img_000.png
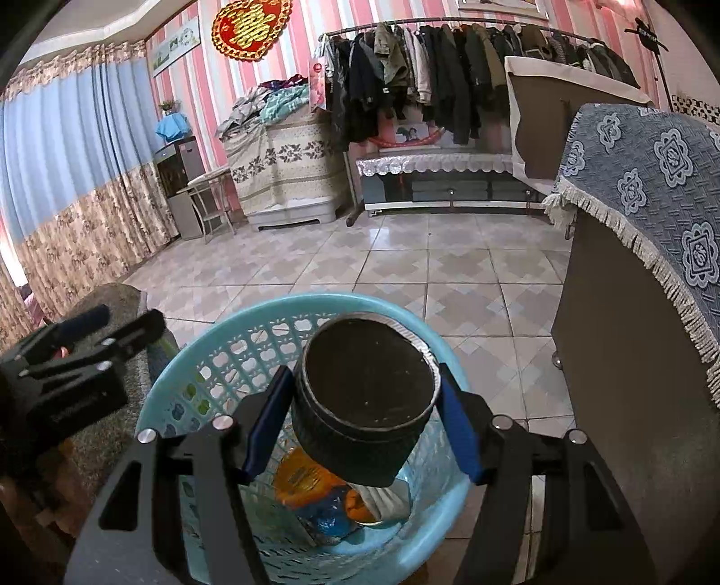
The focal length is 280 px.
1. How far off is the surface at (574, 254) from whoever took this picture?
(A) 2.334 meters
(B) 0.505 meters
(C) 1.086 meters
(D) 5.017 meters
B
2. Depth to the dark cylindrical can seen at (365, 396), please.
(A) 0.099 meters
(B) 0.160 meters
A
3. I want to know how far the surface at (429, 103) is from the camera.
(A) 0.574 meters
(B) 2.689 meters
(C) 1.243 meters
C
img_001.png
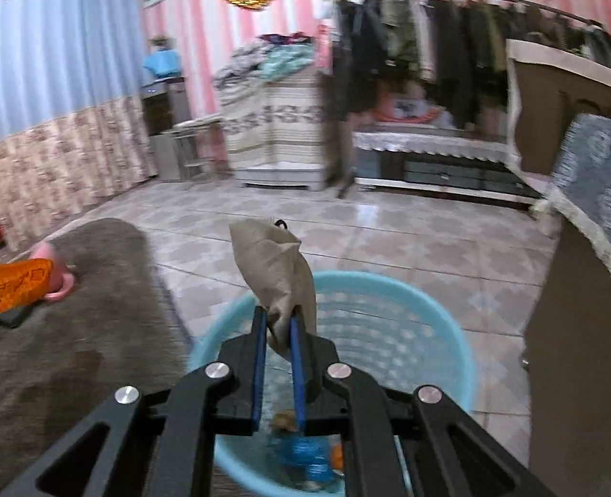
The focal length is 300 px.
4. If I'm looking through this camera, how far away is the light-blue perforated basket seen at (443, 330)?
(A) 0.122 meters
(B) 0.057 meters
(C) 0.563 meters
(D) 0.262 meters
D
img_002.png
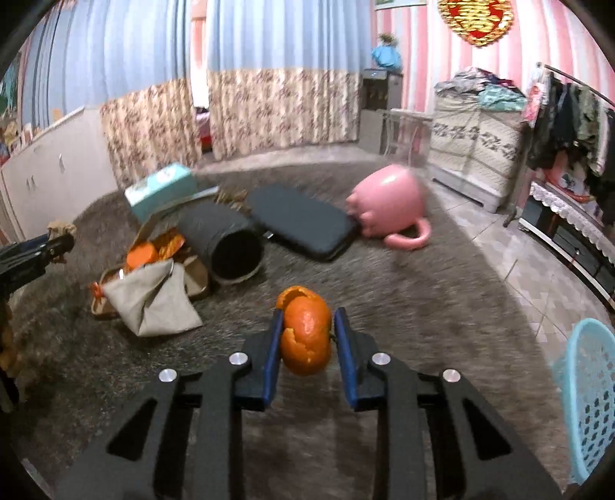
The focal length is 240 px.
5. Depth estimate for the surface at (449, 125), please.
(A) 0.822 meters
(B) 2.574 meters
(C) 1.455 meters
C
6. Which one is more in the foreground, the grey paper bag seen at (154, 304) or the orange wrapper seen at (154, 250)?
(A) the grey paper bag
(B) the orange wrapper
A
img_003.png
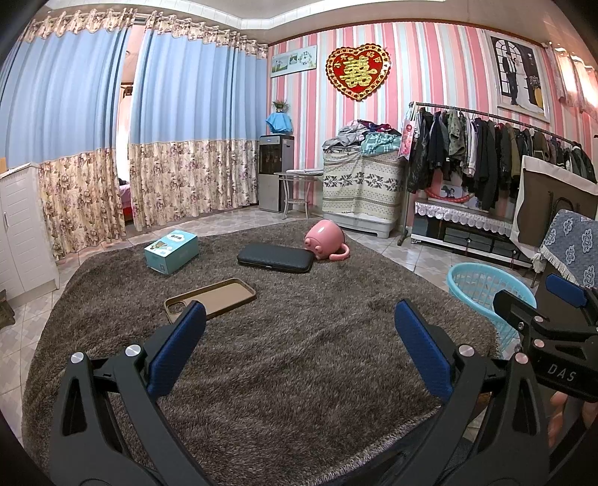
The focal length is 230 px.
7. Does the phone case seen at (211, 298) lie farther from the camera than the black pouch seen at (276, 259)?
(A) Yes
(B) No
B
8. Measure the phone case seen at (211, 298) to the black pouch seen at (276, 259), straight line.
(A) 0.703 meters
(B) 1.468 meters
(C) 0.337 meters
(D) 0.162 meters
D
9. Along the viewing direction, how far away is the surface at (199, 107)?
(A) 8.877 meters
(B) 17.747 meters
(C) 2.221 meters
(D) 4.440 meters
C
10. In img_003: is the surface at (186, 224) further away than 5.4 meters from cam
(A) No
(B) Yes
A
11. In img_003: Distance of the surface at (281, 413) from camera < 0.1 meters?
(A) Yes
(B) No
B
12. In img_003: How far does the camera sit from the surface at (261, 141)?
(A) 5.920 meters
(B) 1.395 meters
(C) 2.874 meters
C
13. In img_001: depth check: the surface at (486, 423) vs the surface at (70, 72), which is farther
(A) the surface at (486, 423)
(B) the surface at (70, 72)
B
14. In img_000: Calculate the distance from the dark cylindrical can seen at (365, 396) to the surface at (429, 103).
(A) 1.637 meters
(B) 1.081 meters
A
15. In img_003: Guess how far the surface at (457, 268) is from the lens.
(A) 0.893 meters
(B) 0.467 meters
B
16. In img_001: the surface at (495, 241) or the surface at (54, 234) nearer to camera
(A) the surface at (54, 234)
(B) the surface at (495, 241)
B
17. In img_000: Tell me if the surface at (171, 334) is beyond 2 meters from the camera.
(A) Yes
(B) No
B
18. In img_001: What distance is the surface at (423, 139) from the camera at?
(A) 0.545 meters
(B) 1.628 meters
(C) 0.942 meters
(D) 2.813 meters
B
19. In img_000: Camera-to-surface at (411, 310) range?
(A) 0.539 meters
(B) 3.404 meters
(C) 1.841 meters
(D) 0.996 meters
D
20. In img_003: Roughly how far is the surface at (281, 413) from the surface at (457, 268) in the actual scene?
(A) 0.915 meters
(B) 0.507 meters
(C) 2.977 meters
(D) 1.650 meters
B
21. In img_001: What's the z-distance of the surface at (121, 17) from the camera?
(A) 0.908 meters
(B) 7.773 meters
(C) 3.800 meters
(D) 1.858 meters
D
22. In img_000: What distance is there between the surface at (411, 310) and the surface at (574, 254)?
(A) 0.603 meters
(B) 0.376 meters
A
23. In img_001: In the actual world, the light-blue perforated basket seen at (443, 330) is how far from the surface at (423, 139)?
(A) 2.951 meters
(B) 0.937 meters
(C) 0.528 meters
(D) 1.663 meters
D
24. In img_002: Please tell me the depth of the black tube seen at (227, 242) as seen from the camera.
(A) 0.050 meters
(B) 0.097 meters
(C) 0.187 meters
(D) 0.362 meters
C
